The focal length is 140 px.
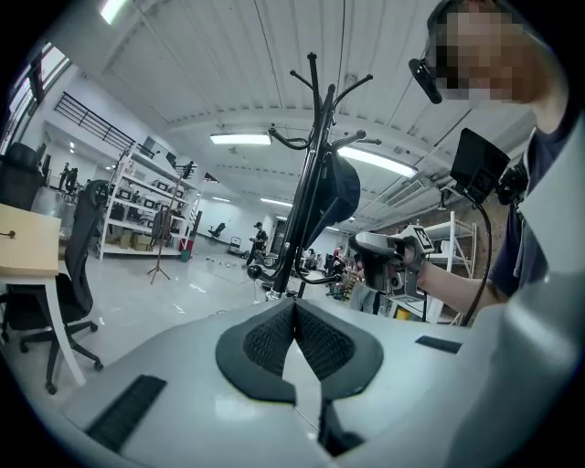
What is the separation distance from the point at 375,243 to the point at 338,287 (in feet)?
12.356

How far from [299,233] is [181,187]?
3608 millimetres

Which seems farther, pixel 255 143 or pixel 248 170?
pixel 248 170

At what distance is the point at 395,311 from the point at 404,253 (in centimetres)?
258.0

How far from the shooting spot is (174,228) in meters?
2.652

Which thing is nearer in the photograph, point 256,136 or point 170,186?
point 256,136

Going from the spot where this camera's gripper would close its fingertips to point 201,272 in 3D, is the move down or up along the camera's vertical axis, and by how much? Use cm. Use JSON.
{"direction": "down", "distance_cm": 79.1}

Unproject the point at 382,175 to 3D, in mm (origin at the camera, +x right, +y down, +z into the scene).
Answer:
(1749, -1099, 2315)

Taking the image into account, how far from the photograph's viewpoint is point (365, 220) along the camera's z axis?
4.083m

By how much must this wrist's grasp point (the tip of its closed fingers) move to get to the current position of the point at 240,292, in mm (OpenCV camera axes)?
(-951, 1037, 2200)

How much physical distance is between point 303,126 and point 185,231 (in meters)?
3.423

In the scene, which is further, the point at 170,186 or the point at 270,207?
the point at 270,207

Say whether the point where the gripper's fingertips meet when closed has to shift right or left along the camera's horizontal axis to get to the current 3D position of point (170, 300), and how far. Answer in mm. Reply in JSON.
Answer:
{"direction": "left", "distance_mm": 1503}

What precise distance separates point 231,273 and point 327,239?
319.8cm

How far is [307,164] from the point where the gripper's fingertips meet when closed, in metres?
0.295

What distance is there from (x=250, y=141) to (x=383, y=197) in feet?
10.154

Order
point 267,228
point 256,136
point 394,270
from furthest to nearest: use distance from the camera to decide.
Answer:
point 267,228 > point 256,136 > point 394,270

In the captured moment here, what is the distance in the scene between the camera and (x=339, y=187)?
0.276 m

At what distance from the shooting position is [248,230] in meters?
4.623

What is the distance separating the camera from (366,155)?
1522mm

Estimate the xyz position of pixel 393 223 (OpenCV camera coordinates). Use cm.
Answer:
(283.3, -24.4, 339.3)

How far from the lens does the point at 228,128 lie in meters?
1.968

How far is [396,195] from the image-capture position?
248.6 cm

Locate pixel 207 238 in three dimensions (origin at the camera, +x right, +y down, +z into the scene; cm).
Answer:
(-327.7, 23.1, 485.4)

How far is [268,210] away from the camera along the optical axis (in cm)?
458.7

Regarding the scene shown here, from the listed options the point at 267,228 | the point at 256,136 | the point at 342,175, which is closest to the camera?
the point at 342,175

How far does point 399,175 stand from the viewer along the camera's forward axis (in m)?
2.118
